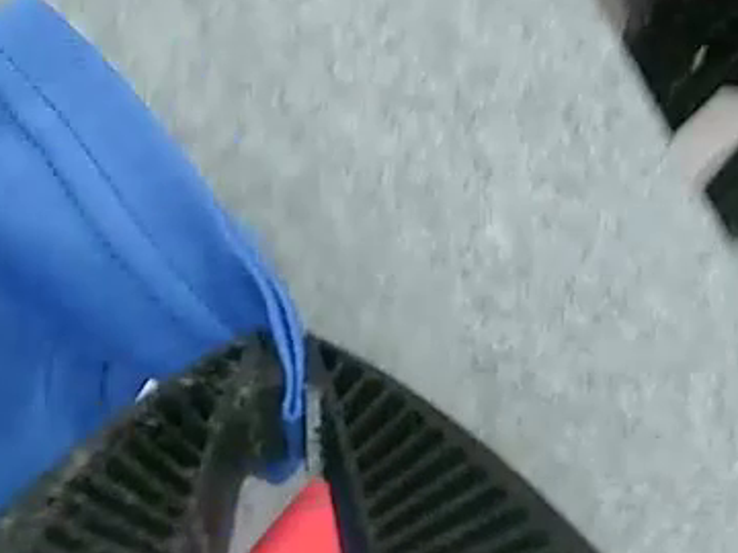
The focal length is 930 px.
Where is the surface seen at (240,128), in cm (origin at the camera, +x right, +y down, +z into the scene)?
(-4.6, -5.4, 33.4)

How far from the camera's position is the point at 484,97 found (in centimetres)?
38.5

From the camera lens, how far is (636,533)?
1.376ft

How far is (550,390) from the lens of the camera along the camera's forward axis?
398 millimetres

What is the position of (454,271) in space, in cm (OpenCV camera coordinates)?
(3.4, -0.2, 37.7)

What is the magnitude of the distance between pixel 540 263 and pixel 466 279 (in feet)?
0.125

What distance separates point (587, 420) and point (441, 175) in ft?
0.415

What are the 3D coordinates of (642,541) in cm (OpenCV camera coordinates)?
(12.1, 11.7, 42.1)

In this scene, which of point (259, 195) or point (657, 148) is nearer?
point (259, 195)

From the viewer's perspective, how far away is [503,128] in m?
0.389

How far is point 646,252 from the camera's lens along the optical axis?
42.5 cm

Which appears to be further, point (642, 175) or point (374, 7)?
point (642, 175)

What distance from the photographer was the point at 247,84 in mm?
335

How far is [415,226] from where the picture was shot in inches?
14.48

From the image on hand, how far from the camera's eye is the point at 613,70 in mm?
418

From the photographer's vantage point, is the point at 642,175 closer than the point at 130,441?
No

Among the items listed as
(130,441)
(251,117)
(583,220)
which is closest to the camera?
(130,441)

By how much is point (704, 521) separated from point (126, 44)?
1.081ft

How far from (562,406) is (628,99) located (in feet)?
0.466

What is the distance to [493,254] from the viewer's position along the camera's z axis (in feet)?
1.265

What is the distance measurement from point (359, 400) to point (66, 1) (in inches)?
9.26

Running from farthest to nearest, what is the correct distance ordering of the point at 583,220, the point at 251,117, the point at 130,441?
the point at 583,220
the point at 251,117
the point at 130,441

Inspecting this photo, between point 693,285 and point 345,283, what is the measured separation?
18.2 cm
